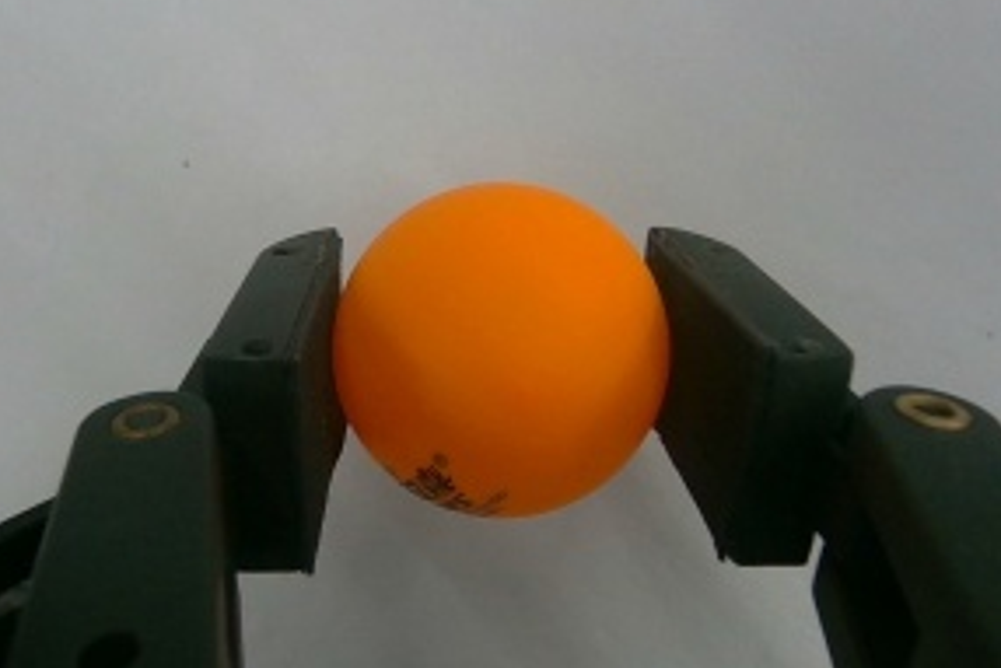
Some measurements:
Q1. Measure the width of the orange ball at 498,330 from the image. Answer in metres. Answer in JSON.
A1. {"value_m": 0.041}

Q2. How far into the scene is the orange ball at 498,330, counting from the camera (metres)? Answer in JSON.
A2. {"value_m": 0.086}

